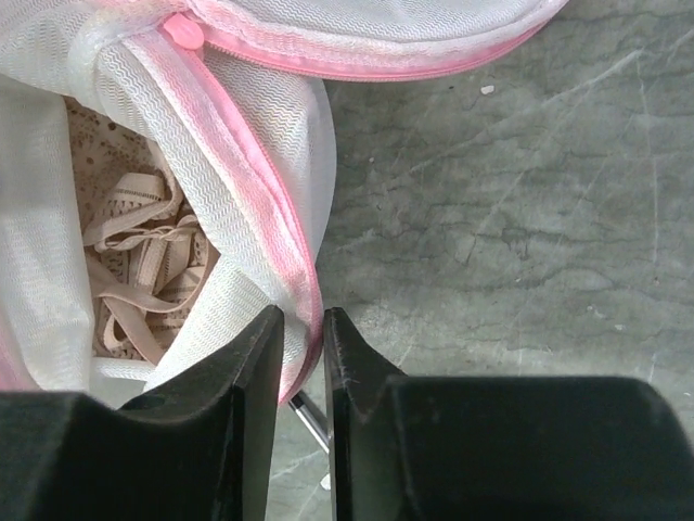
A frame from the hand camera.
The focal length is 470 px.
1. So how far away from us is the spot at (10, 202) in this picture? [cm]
The depth is 16 centimeters.
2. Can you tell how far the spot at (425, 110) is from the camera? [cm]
18 centimeters, roughly.
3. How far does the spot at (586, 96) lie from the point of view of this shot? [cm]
That's 16 centimeters.
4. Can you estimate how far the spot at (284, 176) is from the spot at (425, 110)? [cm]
Best guess: 7 centimeters.
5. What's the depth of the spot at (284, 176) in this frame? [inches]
Approximately 5 inches.
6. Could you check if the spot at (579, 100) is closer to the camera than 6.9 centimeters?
No
